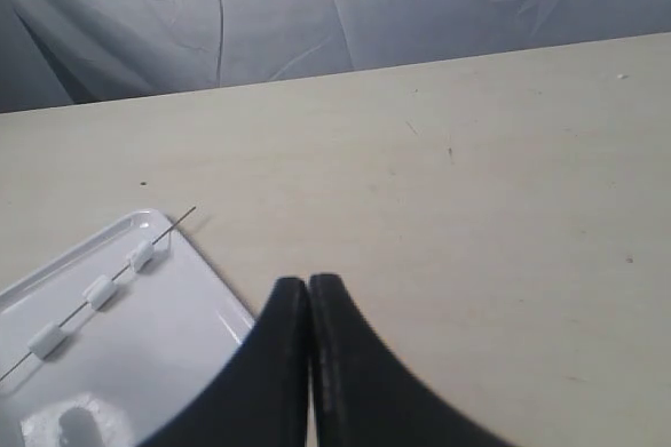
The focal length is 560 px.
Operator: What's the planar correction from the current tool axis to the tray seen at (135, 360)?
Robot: left: 0.126 m, down: 0.216 m
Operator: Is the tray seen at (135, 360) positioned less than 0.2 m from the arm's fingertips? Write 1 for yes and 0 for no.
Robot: 0
